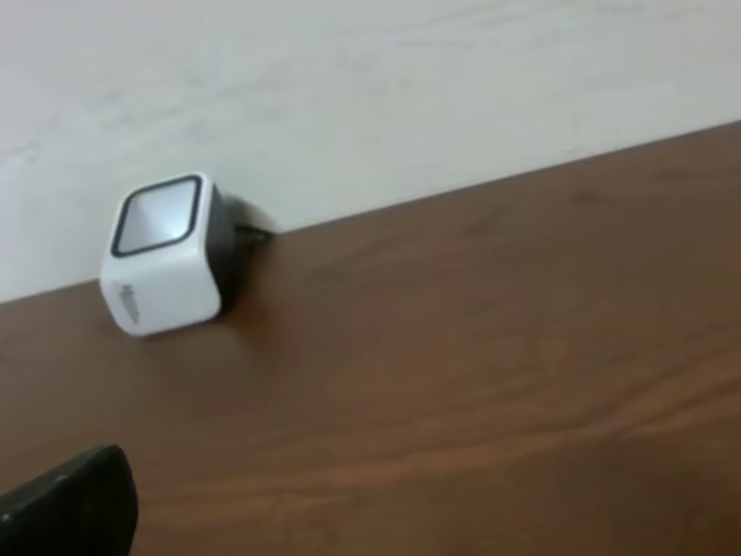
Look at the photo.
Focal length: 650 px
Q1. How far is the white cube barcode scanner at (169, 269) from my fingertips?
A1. 440 mm

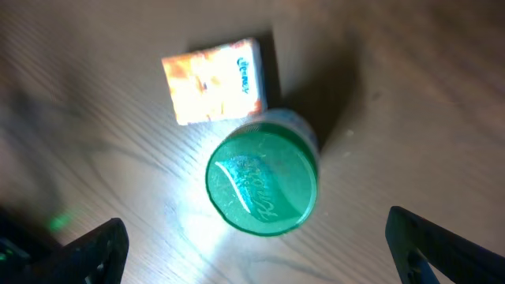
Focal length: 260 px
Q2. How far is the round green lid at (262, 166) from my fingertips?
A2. 53 mm

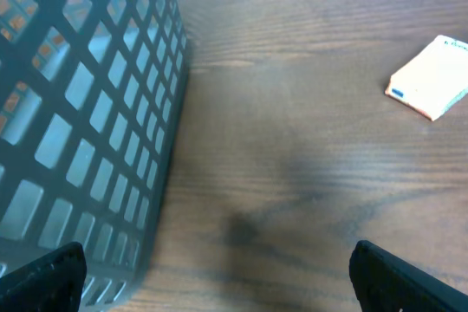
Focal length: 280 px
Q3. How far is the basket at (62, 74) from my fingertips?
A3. 113 mm

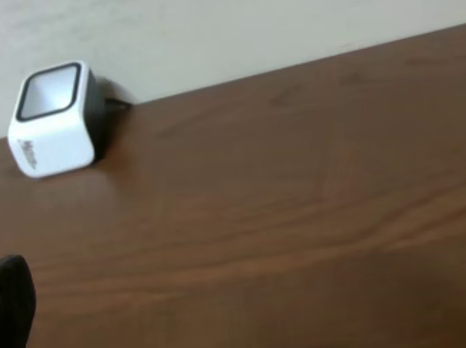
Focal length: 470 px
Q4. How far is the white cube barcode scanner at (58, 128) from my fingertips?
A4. 440 mm

